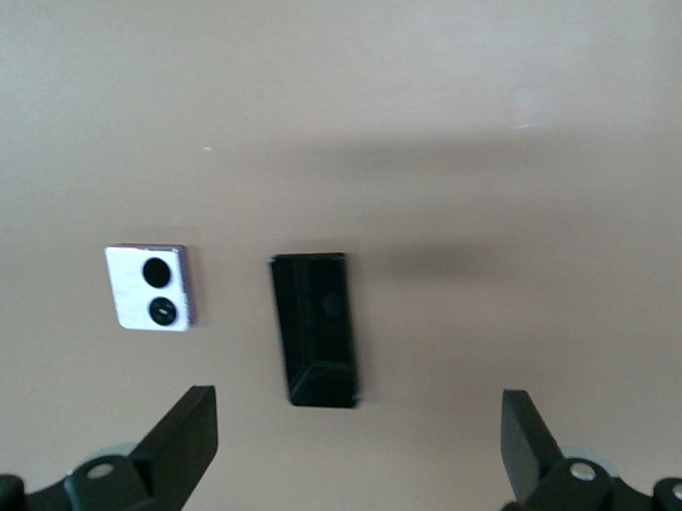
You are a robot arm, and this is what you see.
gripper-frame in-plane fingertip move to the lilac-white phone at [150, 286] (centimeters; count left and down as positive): (+22.3, +3.2)
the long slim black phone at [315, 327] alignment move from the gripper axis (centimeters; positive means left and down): (+6.2, +6.8)
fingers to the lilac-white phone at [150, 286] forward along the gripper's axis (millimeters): 299
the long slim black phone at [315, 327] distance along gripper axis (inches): 11.3
